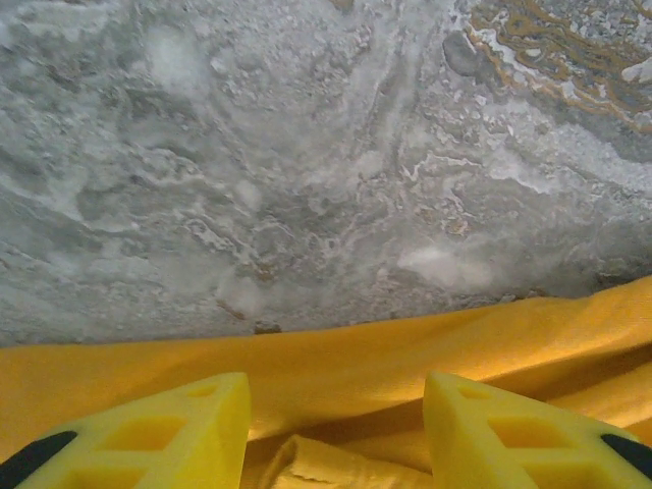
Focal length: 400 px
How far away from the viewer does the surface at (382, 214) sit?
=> 0.133 m.
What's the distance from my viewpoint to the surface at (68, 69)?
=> 0.121 m.
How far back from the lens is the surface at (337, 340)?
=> 0.125 m.
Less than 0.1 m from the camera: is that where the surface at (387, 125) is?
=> No.
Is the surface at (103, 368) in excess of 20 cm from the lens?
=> No.
